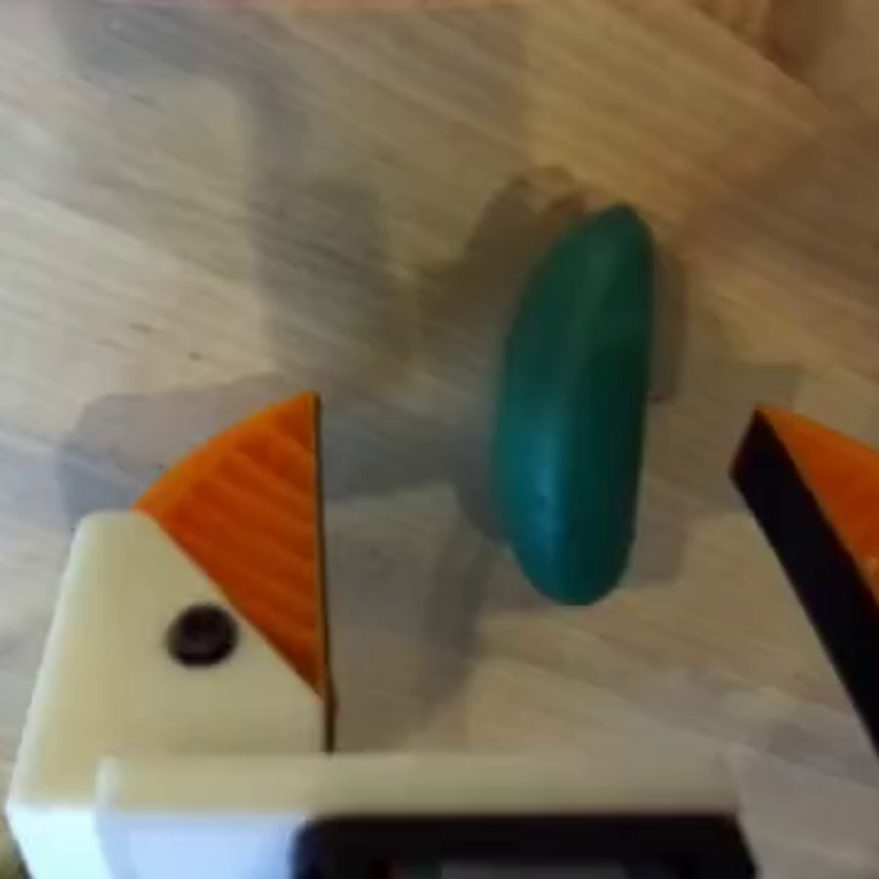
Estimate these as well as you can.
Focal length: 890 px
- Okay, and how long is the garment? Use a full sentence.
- The camera can't see the garment from here.
- I'm curious how long the vegetable is. Use a full sentence.
- The longest visible dimension of the vegetable is 0.082 m.
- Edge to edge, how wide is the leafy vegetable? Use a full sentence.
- I can't spot any leafy vegetable.
